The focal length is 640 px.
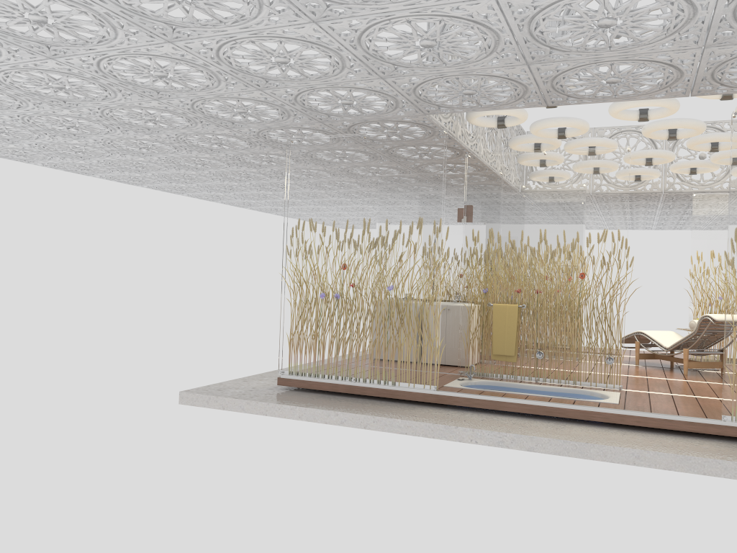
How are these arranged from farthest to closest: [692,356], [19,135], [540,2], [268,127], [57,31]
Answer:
[692,356], [19,135], [268,127], [57,31], [540,2]

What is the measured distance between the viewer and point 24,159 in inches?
400

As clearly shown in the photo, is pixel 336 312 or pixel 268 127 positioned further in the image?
pixel 268 127

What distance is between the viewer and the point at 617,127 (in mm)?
11636

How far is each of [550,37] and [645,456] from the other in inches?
127

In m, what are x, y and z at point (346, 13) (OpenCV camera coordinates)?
(-0.14, -1.70, 4.12)

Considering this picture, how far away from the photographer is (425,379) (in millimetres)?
6365

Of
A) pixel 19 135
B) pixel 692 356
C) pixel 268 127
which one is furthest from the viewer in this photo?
pixel 692 356

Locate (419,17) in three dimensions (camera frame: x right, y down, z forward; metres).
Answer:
(0.33, -1.68, 4.14)

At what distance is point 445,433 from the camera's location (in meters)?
5.58

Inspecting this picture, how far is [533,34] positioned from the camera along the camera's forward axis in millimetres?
4348

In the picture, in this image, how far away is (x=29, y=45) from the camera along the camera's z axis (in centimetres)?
498

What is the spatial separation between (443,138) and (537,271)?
1942 millimetres

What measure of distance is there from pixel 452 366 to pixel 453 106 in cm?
351

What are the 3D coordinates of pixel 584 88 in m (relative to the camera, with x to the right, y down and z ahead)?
(1.86, -1.62, 5.50)

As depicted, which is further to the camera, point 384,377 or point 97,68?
point 384,377

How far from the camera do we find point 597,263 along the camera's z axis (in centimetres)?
694

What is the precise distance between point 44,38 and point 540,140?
19.7 feet

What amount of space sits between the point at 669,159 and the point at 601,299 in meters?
3.62

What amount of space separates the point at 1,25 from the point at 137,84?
1.42m

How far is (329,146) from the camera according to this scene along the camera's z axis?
22.4ft

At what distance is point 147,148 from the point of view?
8895 mm

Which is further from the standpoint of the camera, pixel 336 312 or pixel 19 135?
pixel 19 135
